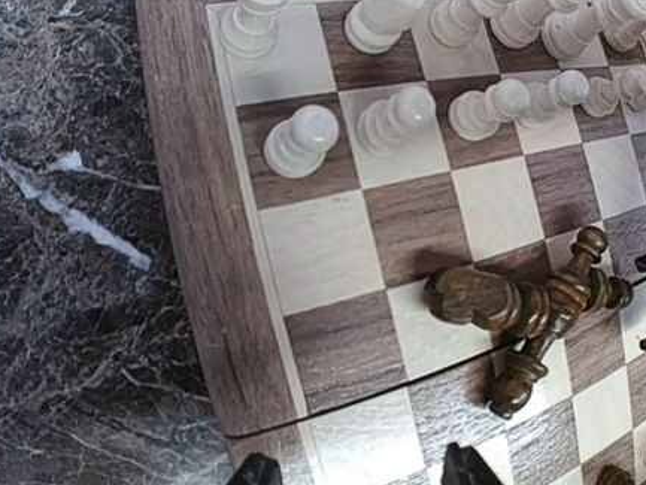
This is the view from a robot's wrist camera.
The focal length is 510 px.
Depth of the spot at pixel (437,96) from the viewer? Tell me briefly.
The estimated depth of the spot at pixel (437,96) from the camera is 0.155m.
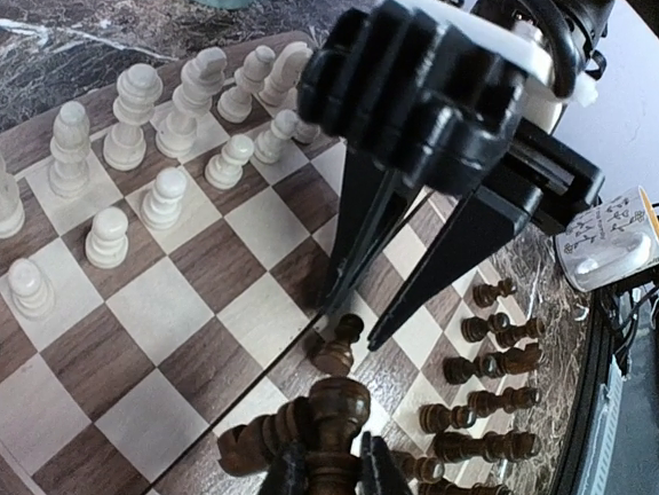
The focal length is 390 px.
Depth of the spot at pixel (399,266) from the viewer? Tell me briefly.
The estimated depth of the spot at pixel (399,266) from the camera is 0.208m.
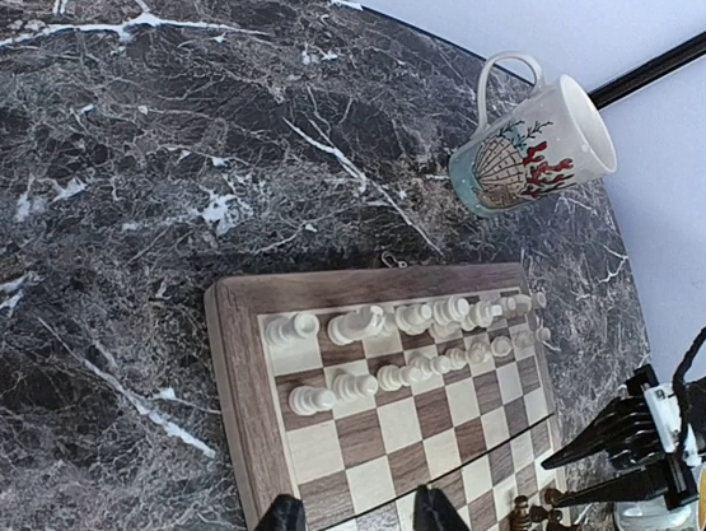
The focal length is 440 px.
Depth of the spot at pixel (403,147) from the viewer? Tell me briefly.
The estimated depth of the spot at pixel (403,147) from the camera is 0.376m.
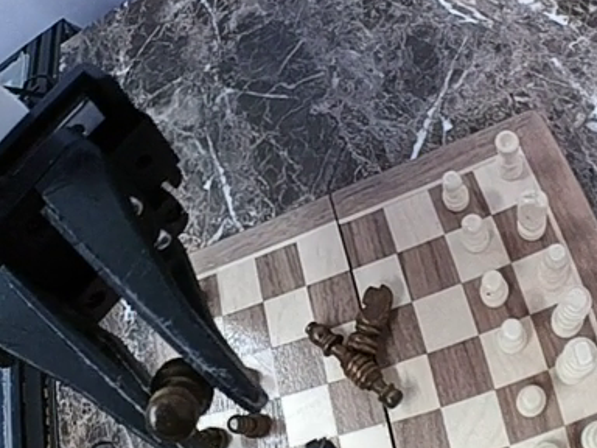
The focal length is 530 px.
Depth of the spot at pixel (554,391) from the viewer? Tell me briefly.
The estimated depth of the spot at pixel (554,391) from the camera is 0.245m.
